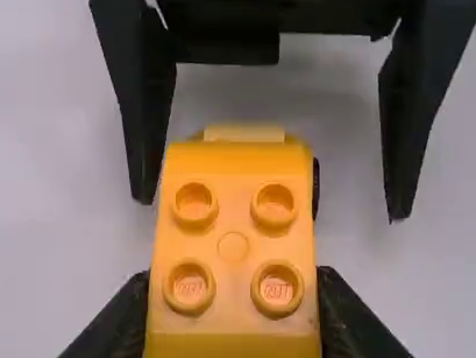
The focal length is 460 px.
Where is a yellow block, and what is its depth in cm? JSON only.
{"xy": [234, 352], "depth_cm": 7.9}
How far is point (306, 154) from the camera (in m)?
0.103
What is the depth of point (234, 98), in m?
0.243
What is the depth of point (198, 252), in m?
0.088
